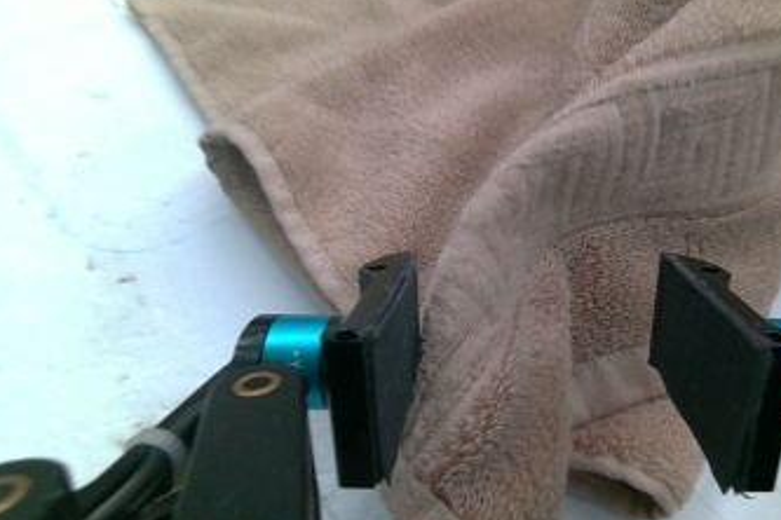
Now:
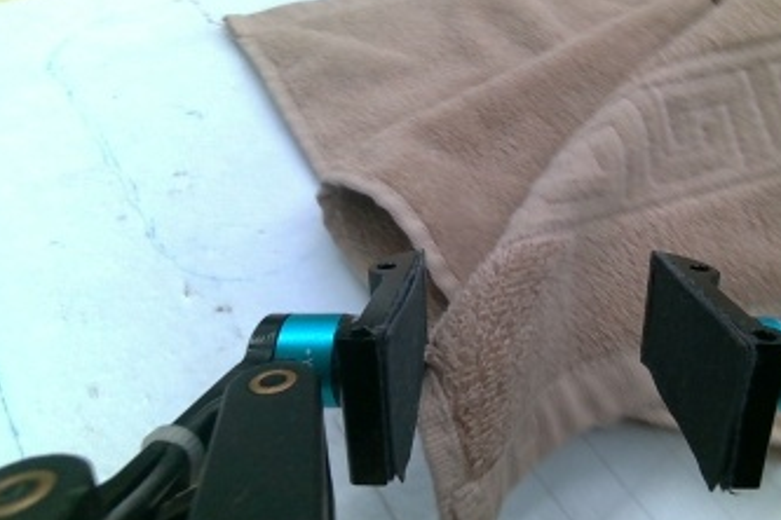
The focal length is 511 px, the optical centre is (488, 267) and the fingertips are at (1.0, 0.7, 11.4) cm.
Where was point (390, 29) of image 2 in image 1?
out of view
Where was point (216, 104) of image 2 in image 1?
[121, 84]
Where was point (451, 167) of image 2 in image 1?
[329, 121]
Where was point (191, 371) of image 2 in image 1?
[94, 340]
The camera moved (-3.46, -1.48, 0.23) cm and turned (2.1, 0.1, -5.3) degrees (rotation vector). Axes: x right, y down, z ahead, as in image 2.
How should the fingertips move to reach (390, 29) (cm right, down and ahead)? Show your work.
In image 1: out of view, so can't triangulate
Depth ≈ 26.5 cm
Right of the camera ≈ -5.1 cm
Down from the camera ≈ -12.5 cm
From the fingertips = (right, down, depth) - fingertips = (-5.1, -12.5, 26.5) - (1.0, 0.7, 11.4) = (-6.1, -13.2, 15.1) cm
Between the fingers? no
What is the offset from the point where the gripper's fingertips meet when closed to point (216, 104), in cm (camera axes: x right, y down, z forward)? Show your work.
In image 1: (121, 84)
Lens distortion: small
Without the rotation = (121, 84) rotated by (-2.1, -0.1, 5.3) degrees = (142, 72)
Parallax in x = 142 - 216 = -74 px
Pixels from centre = 142 - 488 = -346 px
Depth = (focal length · move right - pixels from centre · move ahead) / parallax = (511 · (-3.46) - (-346) · 0.23) / (-74) = (-1768.06 - (-79.58)) / (-74) = -1688.48 / (-74) = 22.8 cm
Right of the camera = (x - centre x) · depth / focal length = (216 - 488) · 22.8 / 511 = -12.1 cm
Down from the camera = (y - centre y) · depth / focal length = (104 - 267) · 22.8 / 511 = -7.3 cm
From the fingertips = (right, down, depth) - fingertips = (-12.1, -7.3, 22.8) - (1.0, 0.7, 11.4) = (-13.1, -8.0, 11.4) cm
Between the fingers? no
